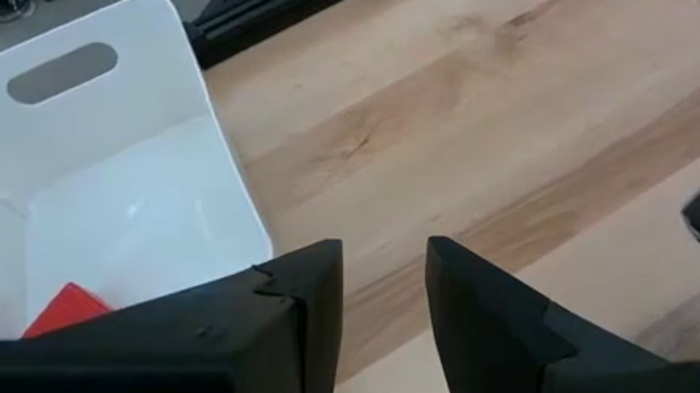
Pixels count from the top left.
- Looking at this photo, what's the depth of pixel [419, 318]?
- About 21 cm.
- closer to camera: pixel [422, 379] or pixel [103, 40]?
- Pixel [422, 379].
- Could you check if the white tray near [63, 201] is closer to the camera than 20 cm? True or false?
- False.
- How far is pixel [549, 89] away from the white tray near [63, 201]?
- About 28 cm.
